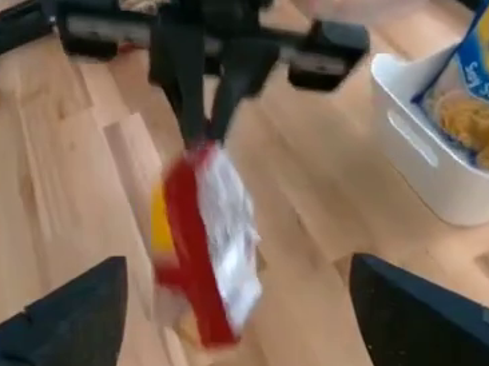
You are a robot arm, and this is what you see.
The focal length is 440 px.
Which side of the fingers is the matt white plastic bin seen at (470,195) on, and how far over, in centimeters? Right: 17.1 cm
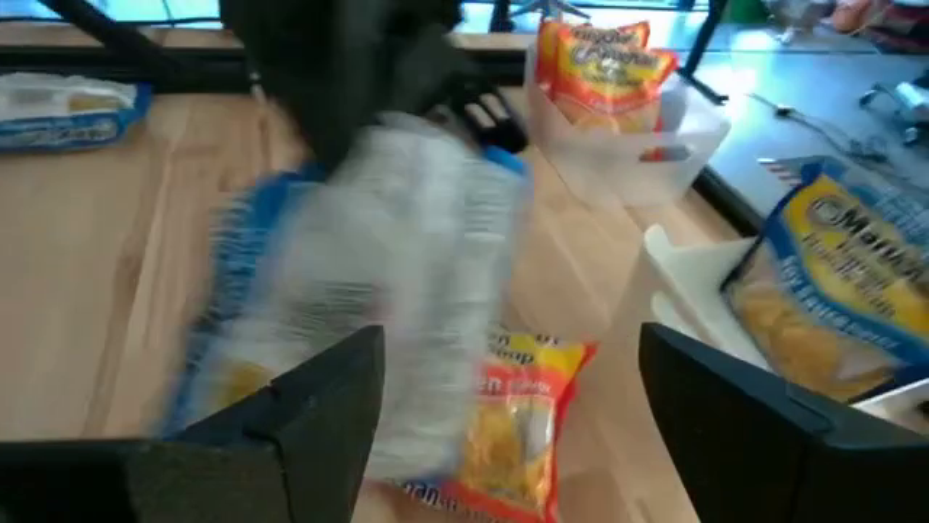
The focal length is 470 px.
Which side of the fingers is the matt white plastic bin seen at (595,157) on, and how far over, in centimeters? Right: 9.5 cm
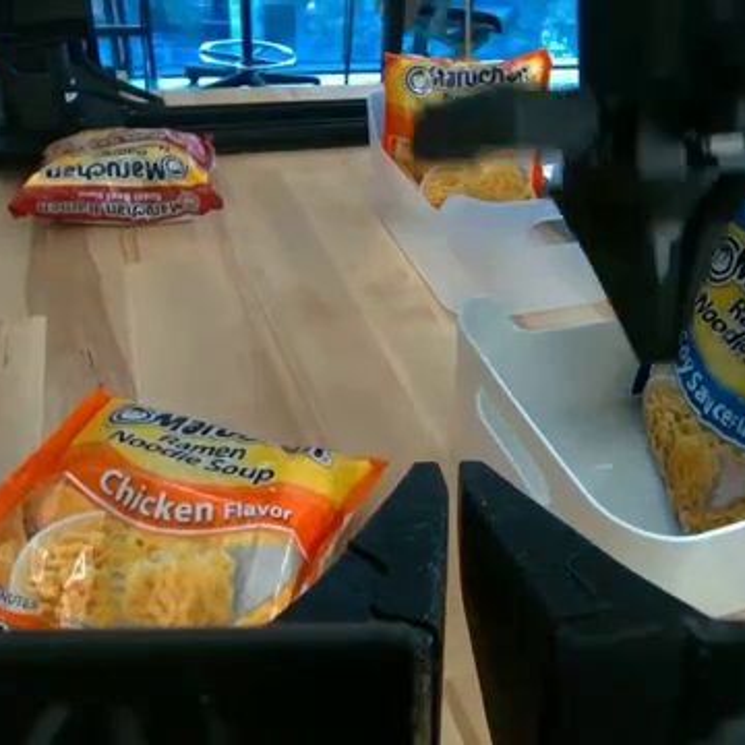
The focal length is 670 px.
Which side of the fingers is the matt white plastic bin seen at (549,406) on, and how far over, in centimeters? Right: 6.9 cm
